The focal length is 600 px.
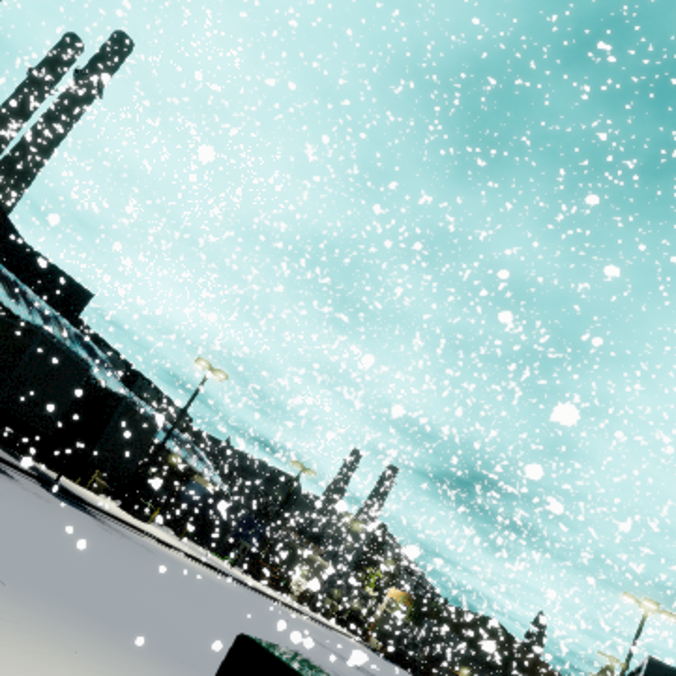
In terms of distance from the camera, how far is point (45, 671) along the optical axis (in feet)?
17.6

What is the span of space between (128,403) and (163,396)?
34.9 m

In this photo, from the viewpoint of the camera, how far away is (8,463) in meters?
20.2

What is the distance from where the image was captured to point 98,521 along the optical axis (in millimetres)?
21666

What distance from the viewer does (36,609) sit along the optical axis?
23.0 ft

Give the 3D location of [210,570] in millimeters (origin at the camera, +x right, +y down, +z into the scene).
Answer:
(-7359, 13388, 32493)

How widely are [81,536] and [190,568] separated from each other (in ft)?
39.2

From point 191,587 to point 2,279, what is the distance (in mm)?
20041

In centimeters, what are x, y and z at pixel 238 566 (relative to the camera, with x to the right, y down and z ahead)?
(-1050, 2398, 5954)

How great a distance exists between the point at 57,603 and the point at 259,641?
406cm

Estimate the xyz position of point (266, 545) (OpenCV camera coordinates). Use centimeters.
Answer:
(-781, 2238, 6154)

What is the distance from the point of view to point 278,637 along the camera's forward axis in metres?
20.7

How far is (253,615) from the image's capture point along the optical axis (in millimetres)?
23154

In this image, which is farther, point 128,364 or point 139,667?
point 128,364

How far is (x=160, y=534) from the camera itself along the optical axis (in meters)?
31.6

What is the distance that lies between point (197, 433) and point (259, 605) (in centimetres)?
3621

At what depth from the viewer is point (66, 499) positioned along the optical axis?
881 inches

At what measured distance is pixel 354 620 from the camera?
219ft

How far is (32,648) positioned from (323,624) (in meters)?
49.3
